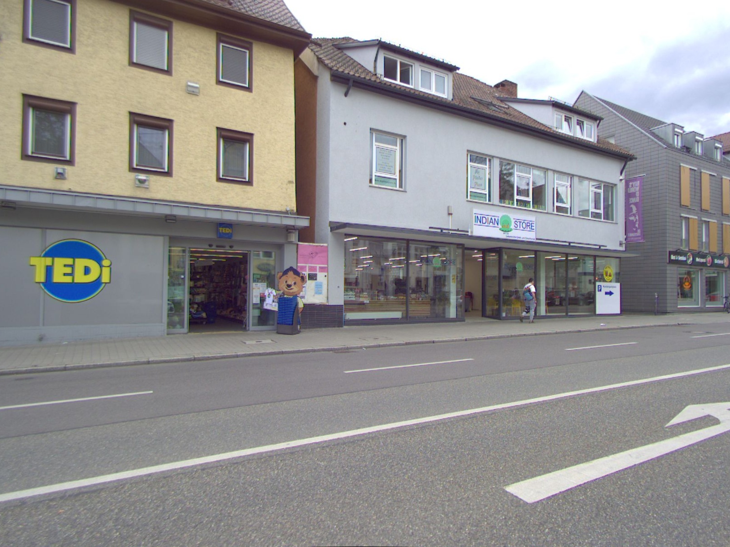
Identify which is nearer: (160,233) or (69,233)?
(69,233)

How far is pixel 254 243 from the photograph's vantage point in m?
13.8

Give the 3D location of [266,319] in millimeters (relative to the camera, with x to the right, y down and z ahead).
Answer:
(-3061, 1372, 13925)

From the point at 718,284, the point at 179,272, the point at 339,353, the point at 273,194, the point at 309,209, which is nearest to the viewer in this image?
the point at 339,353

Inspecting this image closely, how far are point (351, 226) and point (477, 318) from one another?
6.50 m

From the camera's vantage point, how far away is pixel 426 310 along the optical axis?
1775 centimetres

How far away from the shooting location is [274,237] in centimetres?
1370

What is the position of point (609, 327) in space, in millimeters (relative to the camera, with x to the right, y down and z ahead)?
(8659, 1835, 15941)

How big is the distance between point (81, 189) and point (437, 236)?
1135 centimetres

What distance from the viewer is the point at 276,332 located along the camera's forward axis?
1241 centimetres

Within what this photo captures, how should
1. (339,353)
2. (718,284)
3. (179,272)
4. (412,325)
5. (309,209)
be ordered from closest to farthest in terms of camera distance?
1. (339,353)
2. (179,272)
3. (412,325)
4. (309,209)
5. (718,284)

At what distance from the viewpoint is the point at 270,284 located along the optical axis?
1414 cm

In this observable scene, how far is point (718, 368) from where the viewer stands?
25.1 feet

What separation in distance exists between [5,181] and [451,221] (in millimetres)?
13632

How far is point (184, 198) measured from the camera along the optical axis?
12.4 metres

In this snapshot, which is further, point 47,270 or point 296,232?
point 296,232

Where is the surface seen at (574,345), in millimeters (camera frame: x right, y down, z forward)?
(4847, 1603, 10395)

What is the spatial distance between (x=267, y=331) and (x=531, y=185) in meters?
16.9

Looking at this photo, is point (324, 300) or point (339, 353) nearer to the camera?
point (339, 353)

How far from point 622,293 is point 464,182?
1538 centimetres

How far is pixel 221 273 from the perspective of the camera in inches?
726

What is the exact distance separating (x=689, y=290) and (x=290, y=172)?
26.1m

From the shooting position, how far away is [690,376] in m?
6.88
